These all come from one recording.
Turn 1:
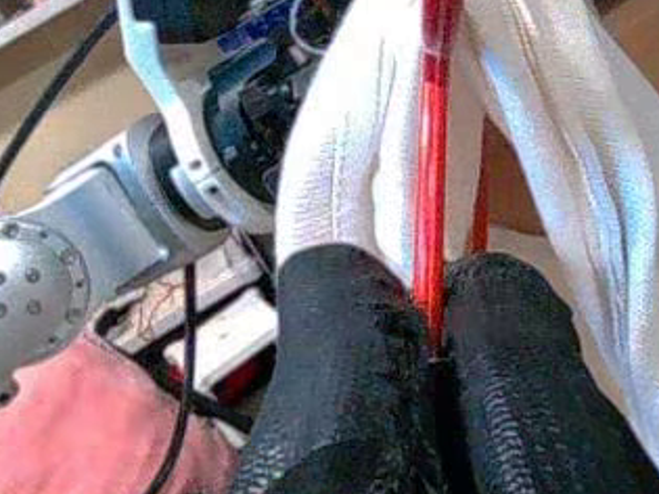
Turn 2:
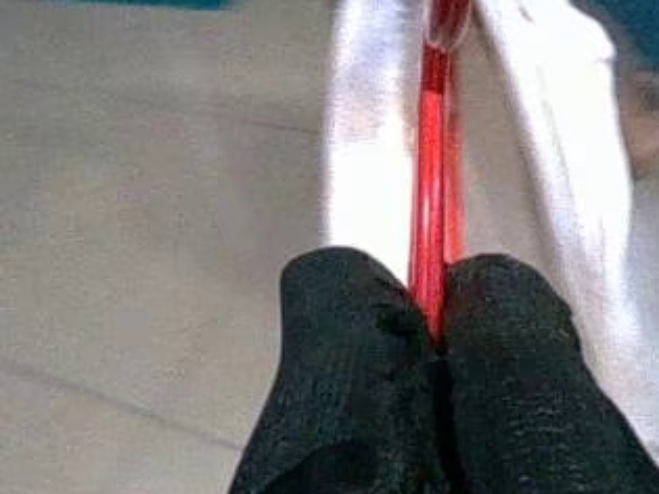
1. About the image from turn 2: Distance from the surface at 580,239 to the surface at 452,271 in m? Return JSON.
{"result_m": 0.039}
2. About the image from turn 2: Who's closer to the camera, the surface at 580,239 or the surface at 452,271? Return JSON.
{"result": "surface at 452,271"}
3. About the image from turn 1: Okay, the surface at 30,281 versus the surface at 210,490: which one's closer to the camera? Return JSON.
{"result": "surface at 30,281"}
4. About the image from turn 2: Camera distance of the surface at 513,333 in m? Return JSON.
{"result_m": 0.076}
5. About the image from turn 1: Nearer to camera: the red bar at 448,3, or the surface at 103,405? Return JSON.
{"result": "red bar at 448,3"}
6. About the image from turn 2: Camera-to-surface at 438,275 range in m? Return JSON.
{"result_m": 0.103}
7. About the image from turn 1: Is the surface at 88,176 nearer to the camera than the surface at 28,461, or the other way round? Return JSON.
{"result": "surface at 88,176"}
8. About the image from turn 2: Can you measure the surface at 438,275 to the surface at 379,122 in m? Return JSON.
{"result_m": 0.028}
